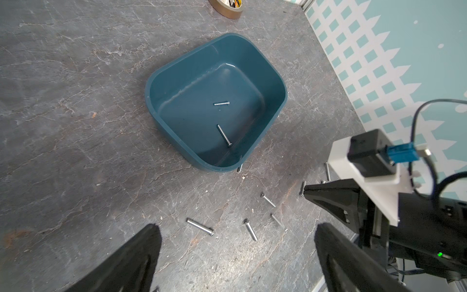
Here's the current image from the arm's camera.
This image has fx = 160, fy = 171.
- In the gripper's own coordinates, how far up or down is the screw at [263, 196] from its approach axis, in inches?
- The gripper should go 5.1 inches down.
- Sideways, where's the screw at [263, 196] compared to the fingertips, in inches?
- Approximately 2.0 inches to the right.
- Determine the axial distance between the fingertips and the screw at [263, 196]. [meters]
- 0.160 meters ahead.
